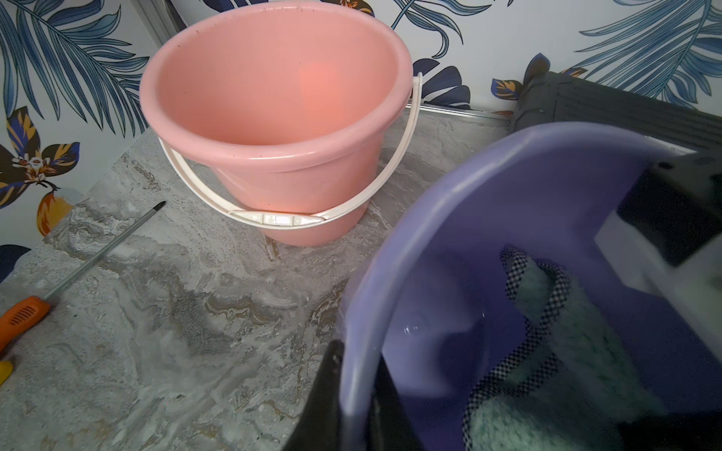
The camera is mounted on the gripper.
Question: Tell me the distance from the viewpoint to the spot at (179, 371).
Answer: Maybe 9.9 inches.

Question: whether the spot at (61, 94) is farther from the viewer than the spot at (288, 341)
Answer: yes

Question: What's the length of the vector from the spot at (147, 115) to the spot at (288, 341)?
Answer: I get 8.8 inches.

